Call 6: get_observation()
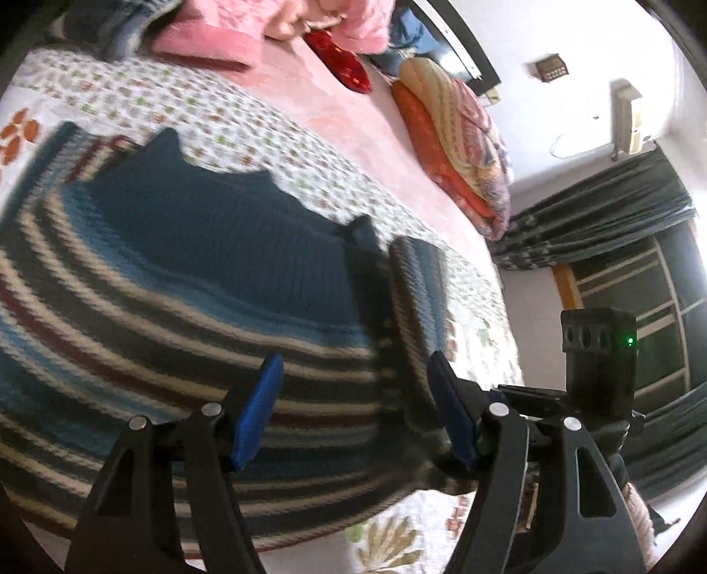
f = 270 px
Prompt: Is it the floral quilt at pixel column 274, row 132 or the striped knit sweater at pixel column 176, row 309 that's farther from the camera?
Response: floral quilt

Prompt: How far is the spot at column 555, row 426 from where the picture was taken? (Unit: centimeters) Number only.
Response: 6.3

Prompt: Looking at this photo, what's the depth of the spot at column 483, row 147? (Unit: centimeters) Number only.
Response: 60.0

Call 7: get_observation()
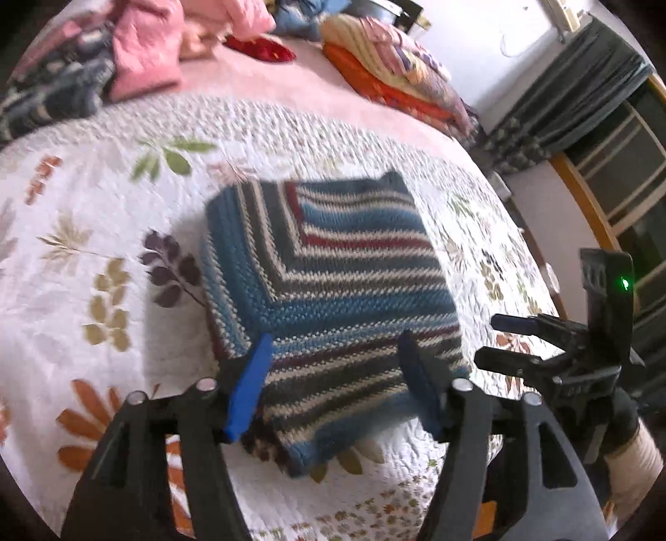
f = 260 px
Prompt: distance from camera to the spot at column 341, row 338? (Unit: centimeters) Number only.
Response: 20.1

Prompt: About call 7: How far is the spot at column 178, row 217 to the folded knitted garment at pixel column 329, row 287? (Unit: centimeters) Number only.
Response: 18.8

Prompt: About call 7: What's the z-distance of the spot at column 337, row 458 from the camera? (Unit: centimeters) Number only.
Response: 20.2

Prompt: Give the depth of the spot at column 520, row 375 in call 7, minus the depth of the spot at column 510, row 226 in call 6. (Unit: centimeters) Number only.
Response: -232.8

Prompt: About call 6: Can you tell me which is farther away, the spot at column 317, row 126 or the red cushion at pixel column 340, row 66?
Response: red cushion at pixel column 340, row 66

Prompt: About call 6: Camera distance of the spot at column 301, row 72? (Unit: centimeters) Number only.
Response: 39.2

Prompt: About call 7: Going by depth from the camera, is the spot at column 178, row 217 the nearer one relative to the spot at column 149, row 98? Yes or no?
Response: Yes.

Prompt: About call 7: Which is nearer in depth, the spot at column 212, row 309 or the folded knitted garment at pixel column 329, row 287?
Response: spot at column 212, row 309

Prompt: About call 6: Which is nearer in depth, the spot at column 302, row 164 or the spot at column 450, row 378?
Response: spot at column 450, row 378

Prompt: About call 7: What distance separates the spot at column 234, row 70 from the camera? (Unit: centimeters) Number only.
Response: 46.4

